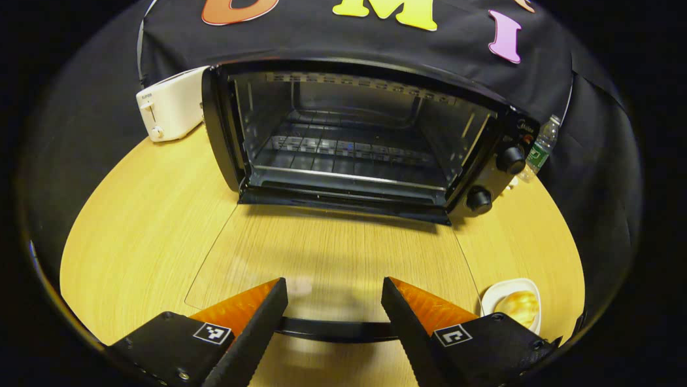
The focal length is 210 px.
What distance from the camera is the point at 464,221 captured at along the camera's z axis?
9.74 inches

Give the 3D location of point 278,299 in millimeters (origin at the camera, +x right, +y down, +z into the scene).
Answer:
(-45, 83, 122)

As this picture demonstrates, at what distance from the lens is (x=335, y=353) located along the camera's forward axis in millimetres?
130

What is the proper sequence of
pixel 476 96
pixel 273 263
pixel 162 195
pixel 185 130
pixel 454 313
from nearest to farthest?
1. pixel 454 313
2. pixel 476 96
3. pixel 273 263
4. pixel 162 195
5. pixel 185 130

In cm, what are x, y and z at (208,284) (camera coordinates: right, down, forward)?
(-13.7, 10.3, 16.0)

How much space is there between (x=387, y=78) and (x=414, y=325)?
17.9cm

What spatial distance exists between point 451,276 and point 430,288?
3.1cm

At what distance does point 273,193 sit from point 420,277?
0.609ft

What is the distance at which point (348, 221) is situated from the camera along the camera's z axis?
23.7 centimetres

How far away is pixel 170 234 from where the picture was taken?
19.4 cm

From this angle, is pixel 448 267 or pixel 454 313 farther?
pixel 448 267

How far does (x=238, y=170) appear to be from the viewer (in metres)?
0.209

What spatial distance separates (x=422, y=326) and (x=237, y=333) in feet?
0.300

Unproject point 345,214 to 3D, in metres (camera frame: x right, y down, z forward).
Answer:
(0.002, 0.028, 0.244)

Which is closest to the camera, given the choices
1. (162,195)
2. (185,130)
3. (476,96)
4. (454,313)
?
(454,313)

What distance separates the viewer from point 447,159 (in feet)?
0.717

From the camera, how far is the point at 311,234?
0.221m

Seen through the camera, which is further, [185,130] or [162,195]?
[185,130]

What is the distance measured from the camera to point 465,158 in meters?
0.180

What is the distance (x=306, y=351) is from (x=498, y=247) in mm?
269

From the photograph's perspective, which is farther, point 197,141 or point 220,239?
point 197,141

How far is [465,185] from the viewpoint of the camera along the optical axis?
19.1 cm

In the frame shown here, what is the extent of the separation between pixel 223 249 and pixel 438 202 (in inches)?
9.76
